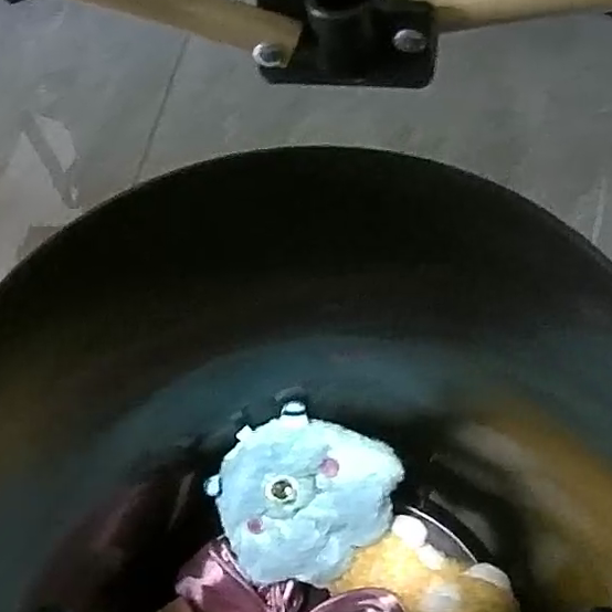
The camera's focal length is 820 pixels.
Input: Along the image's horizontal, which way should someone push the yellow plush at (x=461, y=610) to move it toward the light blue plush at (x=302, y=491), right or left?
Output: left
Input: Trimming the image upward from its lower edge, which of the yellow plush at (x=461, y=610) or the light blue plush at (x=302, y=491) is the last to be trimmed off?
Output: the light blue plush
Input: Turning the picture a quarter turn clockwise, is the light blue plush at (x=302, y=491) then below or above the yellow plush at (x=461, y=610)?
Output: above
